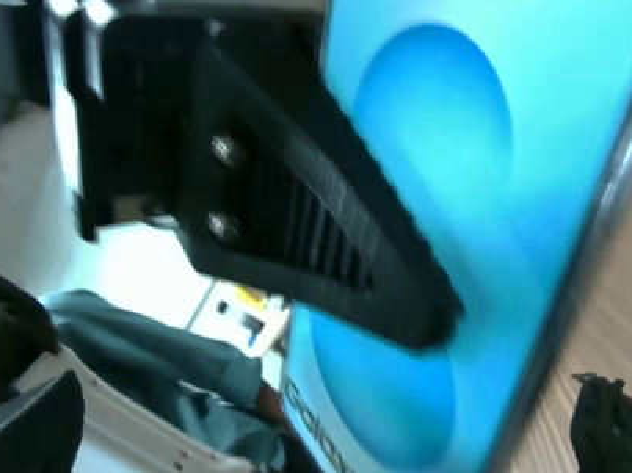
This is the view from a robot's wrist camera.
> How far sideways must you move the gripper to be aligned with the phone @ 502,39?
right 2.3 cm
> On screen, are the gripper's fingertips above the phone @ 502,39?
no
